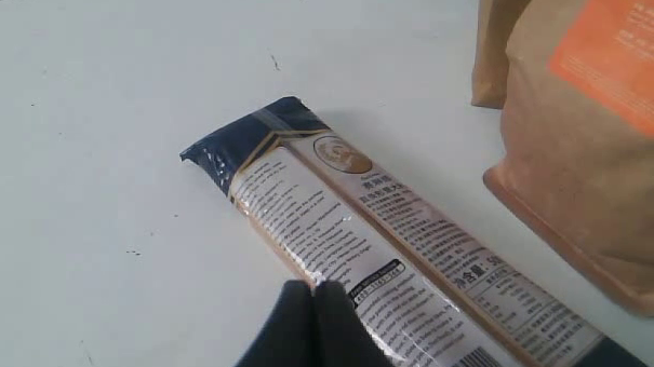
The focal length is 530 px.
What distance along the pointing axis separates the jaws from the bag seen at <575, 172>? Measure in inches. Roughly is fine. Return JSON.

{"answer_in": 6}

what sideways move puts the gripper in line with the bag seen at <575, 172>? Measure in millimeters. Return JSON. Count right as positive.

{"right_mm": 131}

